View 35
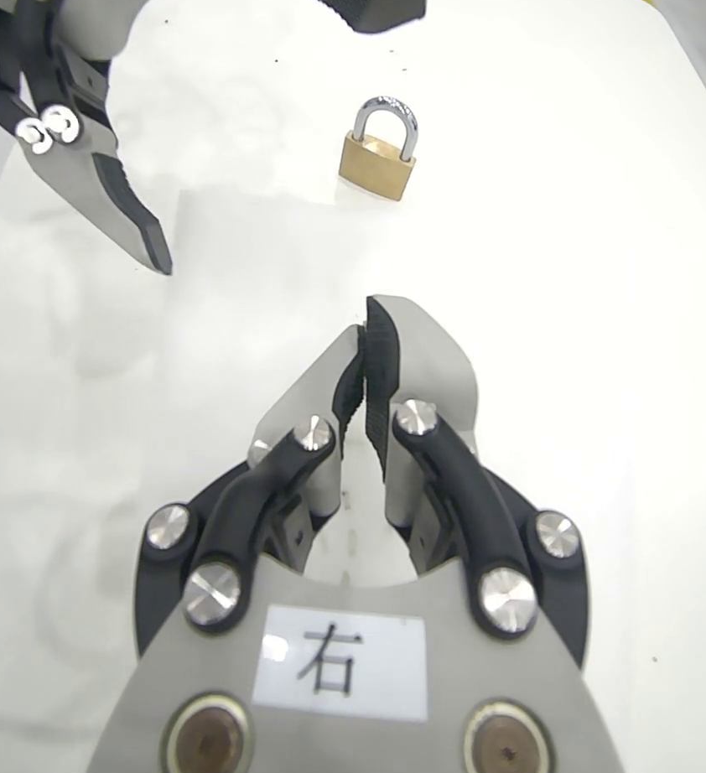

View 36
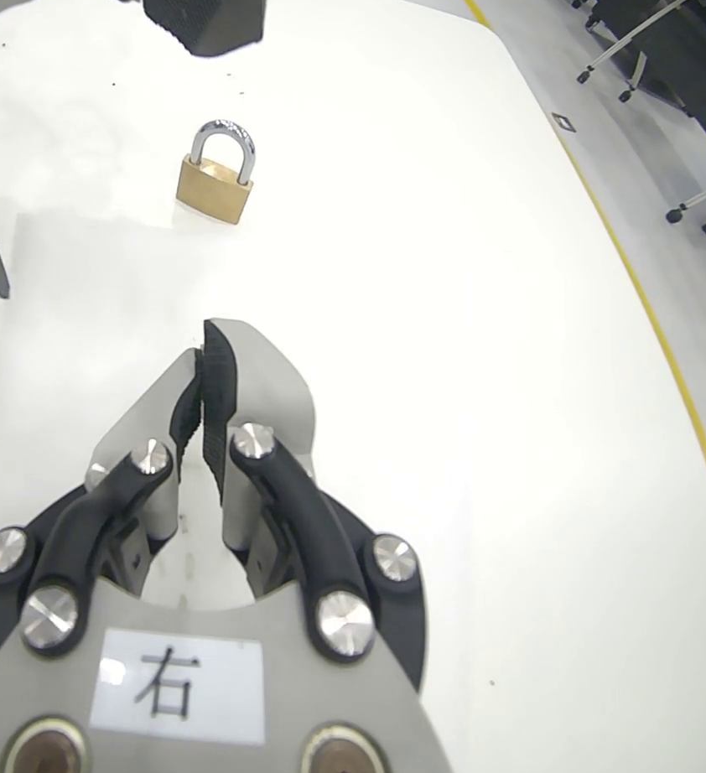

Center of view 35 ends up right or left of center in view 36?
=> left
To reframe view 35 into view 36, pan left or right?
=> right
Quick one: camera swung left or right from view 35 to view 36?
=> right
